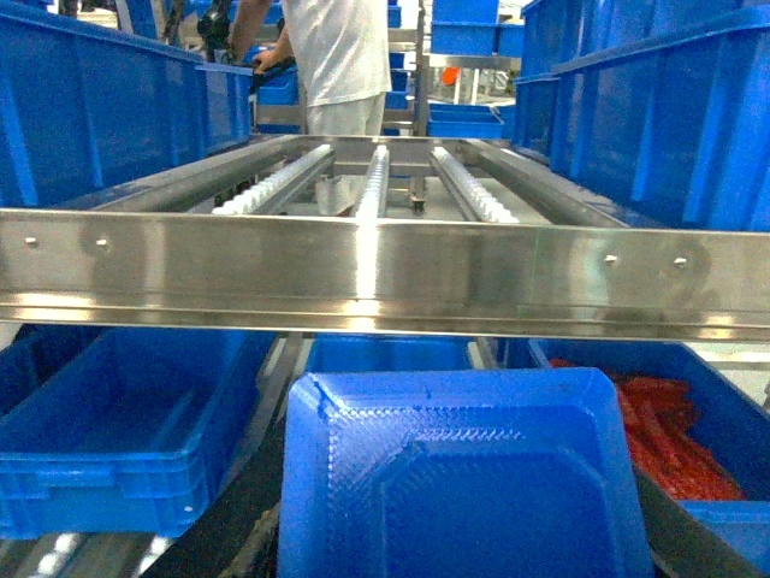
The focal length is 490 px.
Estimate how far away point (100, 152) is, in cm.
52.9
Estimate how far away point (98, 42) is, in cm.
51.1
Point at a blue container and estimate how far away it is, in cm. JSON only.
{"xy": [407, 464], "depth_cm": 6.1}
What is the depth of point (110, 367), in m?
1.065
